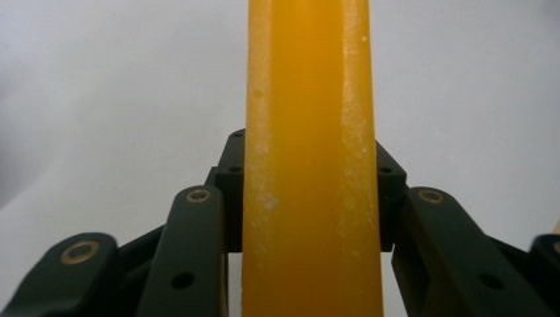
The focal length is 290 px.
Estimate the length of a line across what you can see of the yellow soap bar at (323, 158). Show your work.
Physical size ≈ 3.4 cm
Edges: (246, 158), (374, 158)
Apparent size = 374 - 246 = 128 px
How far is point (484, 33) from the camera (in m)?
0.231
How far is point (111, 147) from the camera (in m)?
0.174
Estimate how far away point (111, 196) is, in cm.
16.8
